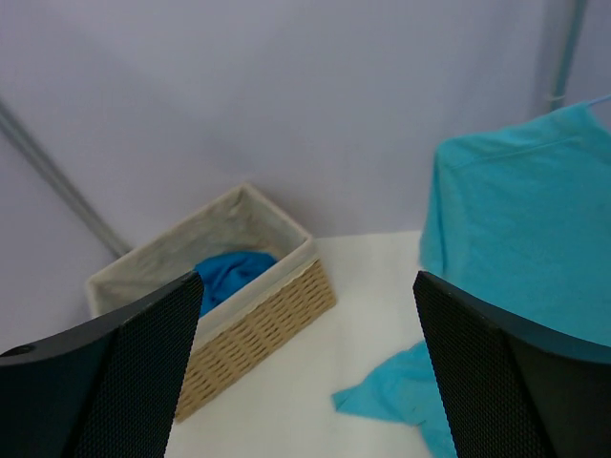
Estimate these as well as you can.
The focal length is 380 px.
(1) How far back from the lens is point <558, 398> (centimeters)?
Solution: 6.4 centimeters.
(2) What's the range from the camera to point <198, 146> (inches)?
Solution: 28.0 inches.
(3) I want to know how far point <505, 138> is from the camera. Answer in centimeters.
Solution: 35.2 centimeters.
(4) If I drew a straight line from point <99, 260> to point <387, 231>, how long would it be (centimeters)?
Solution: 69.8 centimeters.
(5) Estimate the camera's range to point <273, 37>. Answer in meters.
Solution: 0.550 meters.
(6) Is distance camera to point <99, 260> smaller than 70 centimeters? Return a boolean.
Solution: False
